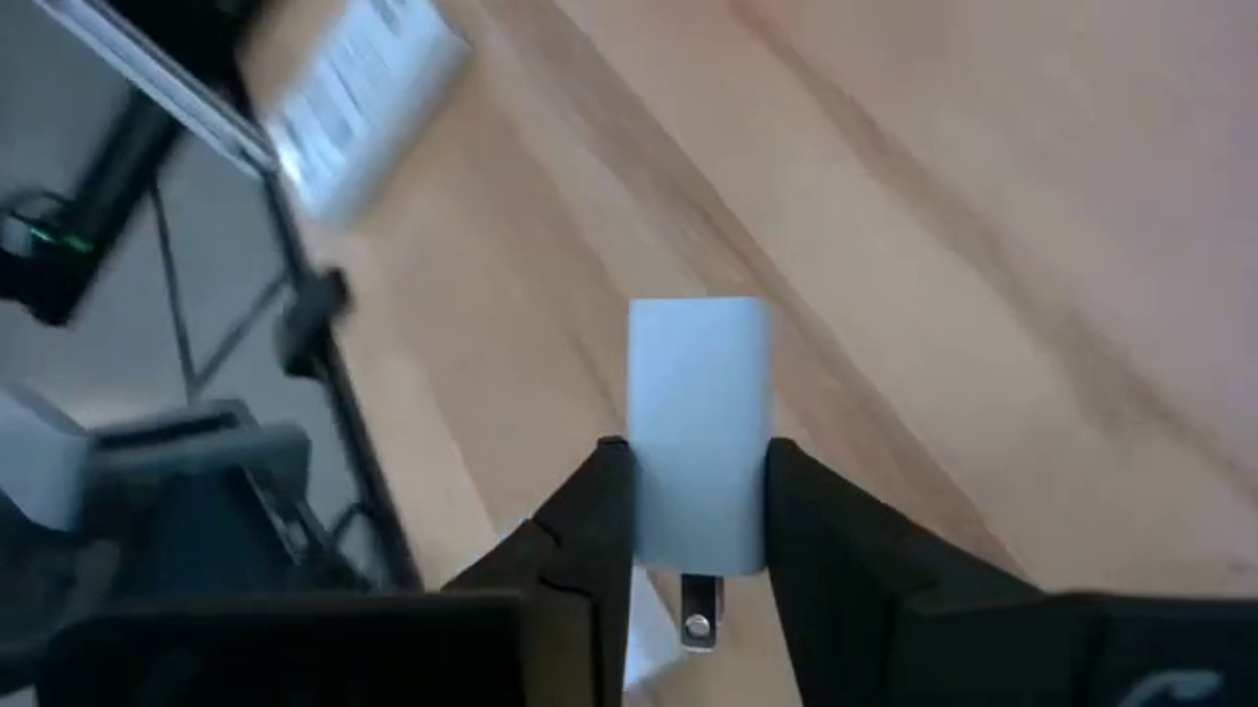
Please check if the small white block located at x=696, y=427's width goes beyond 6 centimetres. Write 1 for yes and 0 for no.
0
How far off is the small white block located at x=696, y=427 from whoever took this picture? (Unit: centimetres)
It's about 10.2 centimetres away.
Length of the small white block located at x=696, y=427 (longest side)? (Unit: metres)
Approximately 0.043 metres.
